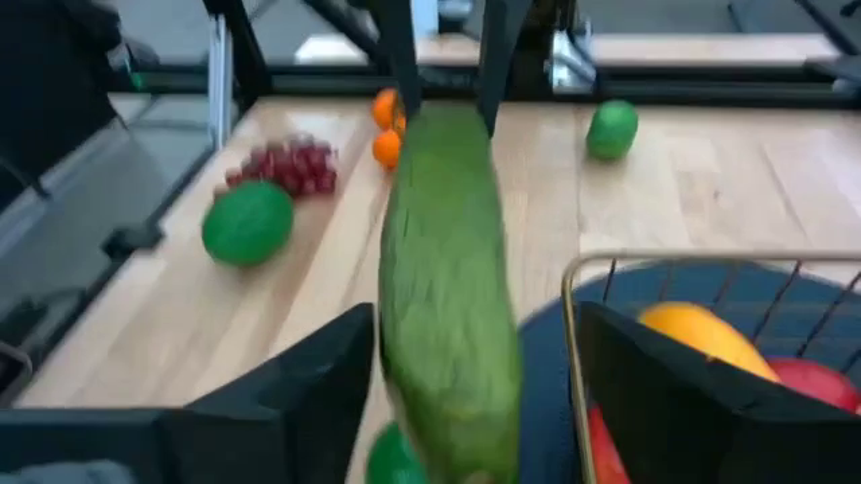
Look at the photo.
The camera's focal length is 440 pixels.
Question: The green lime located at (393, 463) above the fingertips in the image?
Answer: No.

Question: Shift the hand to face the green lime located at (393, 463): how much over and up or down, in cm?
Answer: Left by 3 centimeters and down by 13 centimeters.

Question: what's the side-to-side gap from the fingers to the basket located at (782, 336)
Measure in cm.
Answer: Right by 24 centimeters.

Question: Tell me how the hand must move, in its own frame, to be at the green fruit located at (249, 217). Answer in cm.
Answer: Left by 17 centimeters, down by 5 centimeters and forward by 26 centimeters.

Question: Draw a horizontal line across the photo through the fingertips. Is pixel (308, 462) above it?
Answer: No.

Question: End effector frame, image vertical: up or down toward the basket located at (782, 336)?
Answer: Down.

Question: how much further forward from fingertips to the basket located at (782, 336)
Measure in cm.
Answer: Roughly 17 centimeters.

